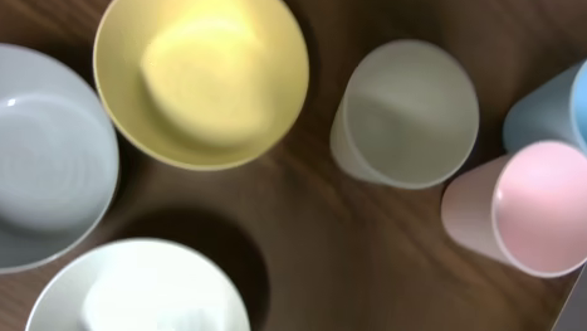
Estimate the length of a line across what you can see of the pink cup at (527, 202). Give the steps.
Actual size ≈ 7.6 cm
Edges: (503, 262), (554, 141)
Size in pixels = √((554 - 503)² + (262 - 141)²) = 131 px
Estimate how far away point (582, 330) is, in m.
0.329
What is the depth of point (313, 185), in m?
0.289
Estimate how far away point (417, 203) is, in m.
0.303
